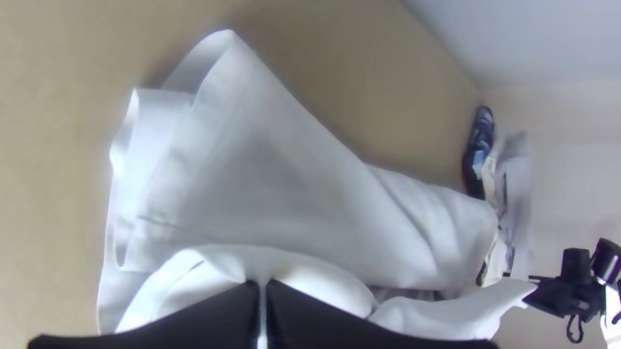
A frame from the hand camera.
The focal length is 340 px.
For the log: distance between the surface at (260, 67) and the surface at (74, 95) (m)? Return JSON.
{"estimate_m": 0.105}
distance camera the surface at (495, 77)
[m] Return JSON.
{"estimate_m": 1.000}
Find the distance between the t-shirt @ (275, 164) and the camera. [m] Return JSON.
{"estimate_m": 0.210}
What is the direct line distance between the surface at (193, 40) and the t-shirt @ (275, 164) (m)? Return JSON.
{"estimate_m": 0.097}
What distance is there between the surface at (224, 206) and the surface at (495, 77) (m)? Return JSON.
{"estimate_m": 1.120}
